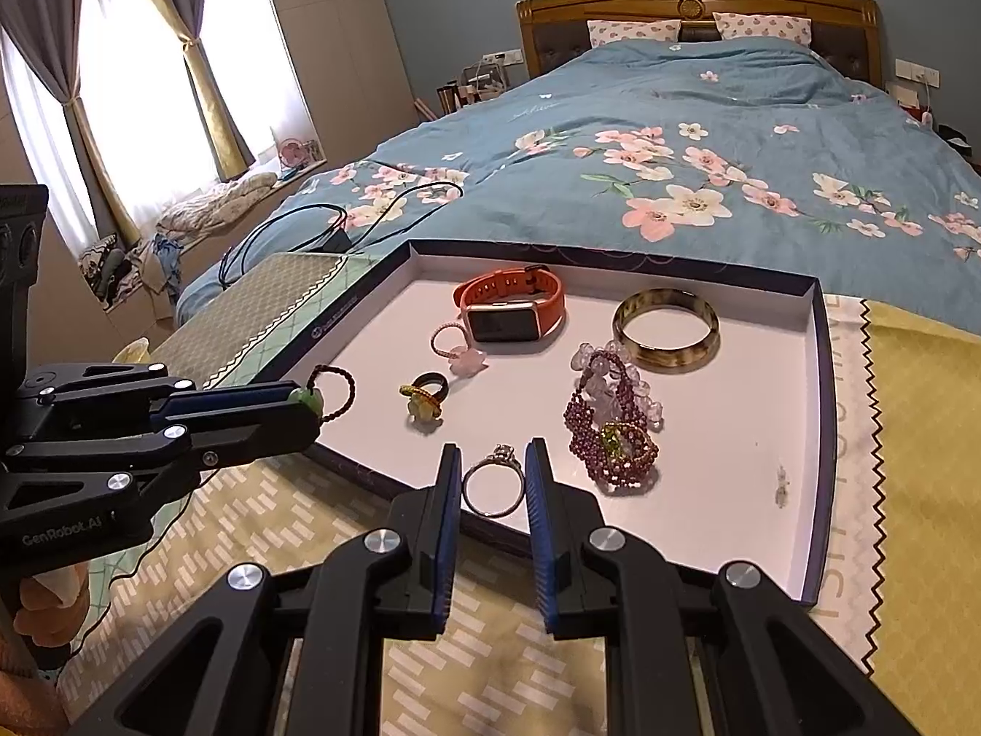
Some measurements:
Does the orange watch measure less than 10 centimetres from side to side? Answer: Yes
